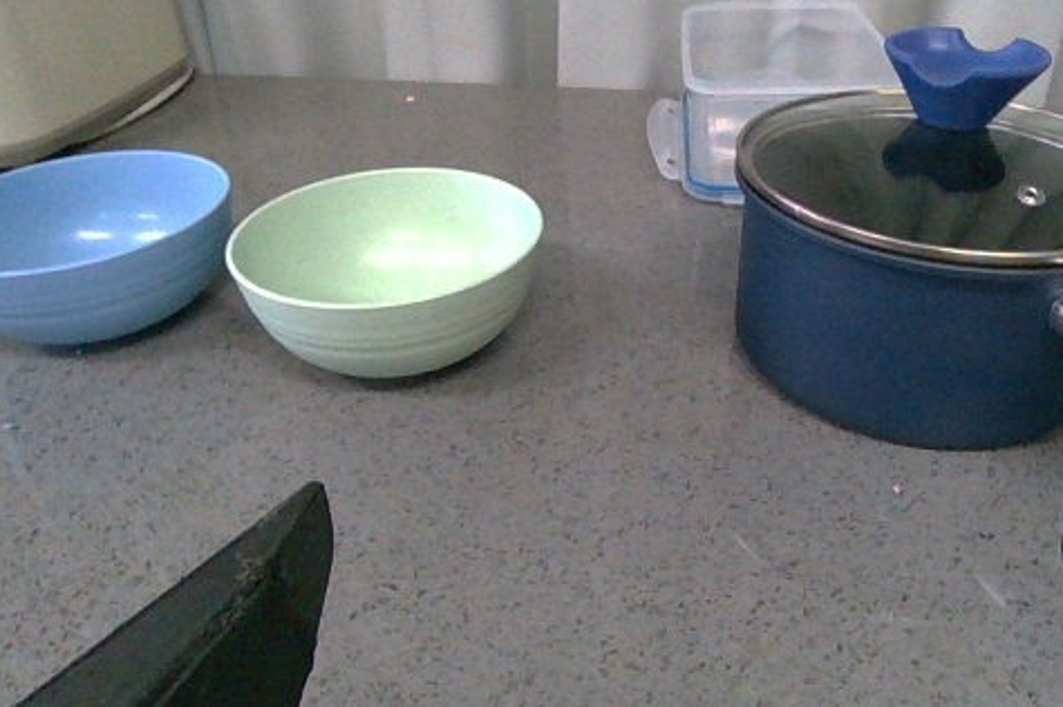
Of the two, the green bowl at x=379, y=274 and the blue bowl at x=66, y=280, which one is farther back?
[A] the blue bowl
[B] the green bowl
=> B
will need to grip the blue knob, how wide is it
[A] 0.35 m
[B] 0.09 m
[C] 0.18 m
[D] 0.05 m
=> D
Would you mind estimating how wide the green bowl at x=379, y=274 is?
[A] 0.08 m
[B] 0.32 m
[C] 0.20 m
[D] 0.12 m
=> D
